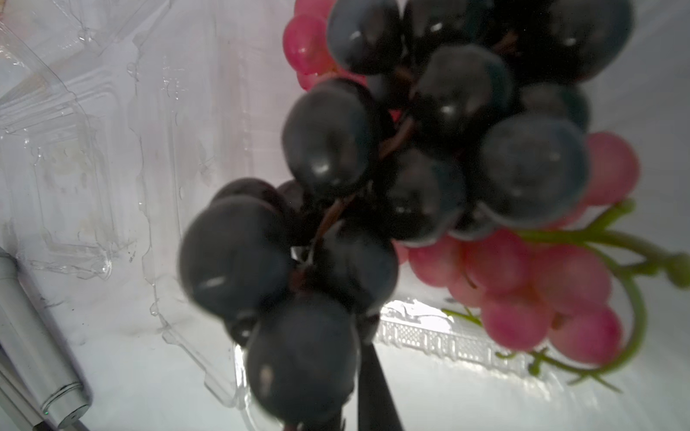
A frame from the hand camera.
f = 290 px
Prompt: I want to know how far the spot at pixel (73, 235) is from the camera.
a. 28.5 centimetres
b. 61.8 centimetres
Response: a

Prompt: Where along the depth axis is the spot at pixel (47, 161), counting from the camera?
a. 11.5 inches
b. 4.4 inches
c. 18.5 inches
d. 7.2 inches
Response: a

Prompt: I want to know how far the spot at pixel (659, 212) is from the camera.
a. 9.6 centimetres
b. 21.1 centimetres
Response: a

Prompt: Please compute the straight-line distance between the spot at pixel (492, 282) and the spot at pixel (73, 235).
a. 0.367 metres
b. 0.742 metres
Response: a

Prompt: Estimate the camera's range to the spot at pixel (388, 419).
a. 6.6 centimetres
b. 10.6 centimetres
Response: a

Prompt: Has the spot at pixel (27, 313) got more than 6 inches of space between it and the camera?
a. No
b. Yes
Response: b

